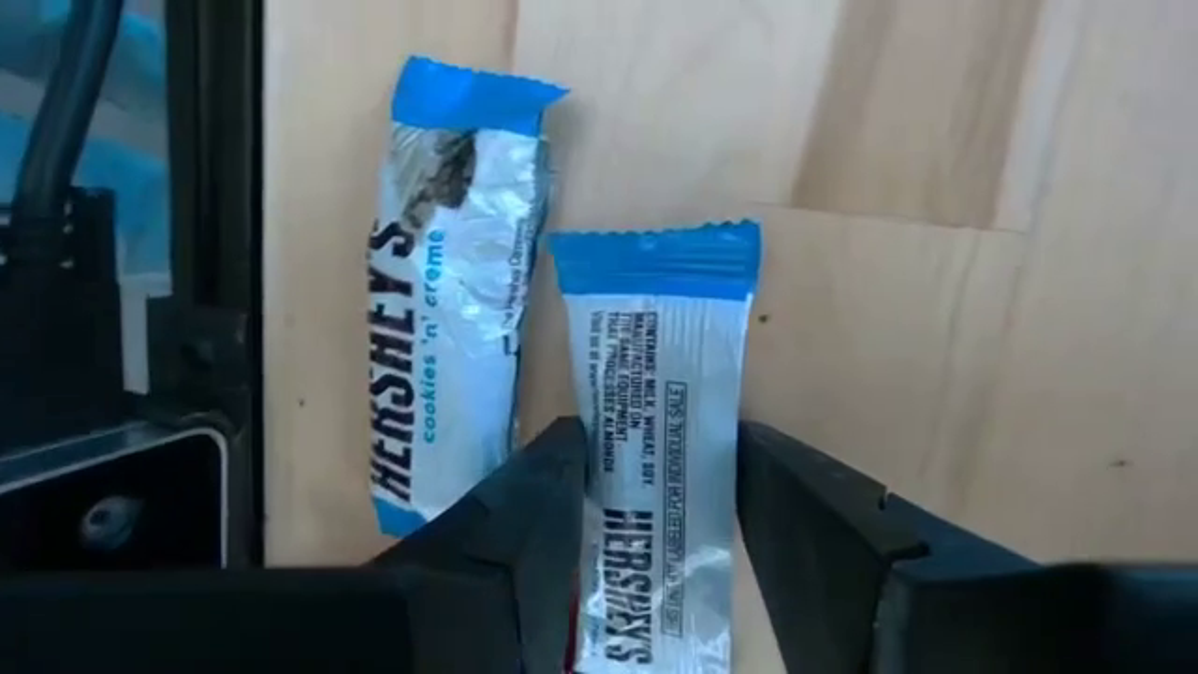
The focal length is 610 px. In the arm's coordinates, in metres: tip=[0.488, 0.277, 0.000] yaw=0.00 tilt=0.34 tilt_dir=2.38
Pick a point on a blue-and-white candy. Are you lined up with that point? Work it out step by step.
Blue-and-white candy: at (659, 450)
Spot straight below the gripper: (670, 441)
Error right in the image: about 0.000 m
Error up in the image: about 0.003 m
Image right, in the arm's axes = (cos(yaw), sin(yaw)) = (cos(0.00), sin(0.00)) = (1.000, 0.000)
Image up, in the arm's axes = (-sin(yaw), cos(yaw)) = (0.000, 1.000)
Move = error right * image right + error up * image up = 0.000 * (1.000, 0.000) + 0.003 * (0.000, 1.000) = (0.000, 0.003) m
Goal = tip + move = (0.488, 0.277) + (0.000, 0.003) = (0.488, 0.280) m
Length of the move = sqrt(0.000^2 + 0.003^2) = 0.003 m
Lined up (within 0.02 m)? 0.003 < 0.02, so yes
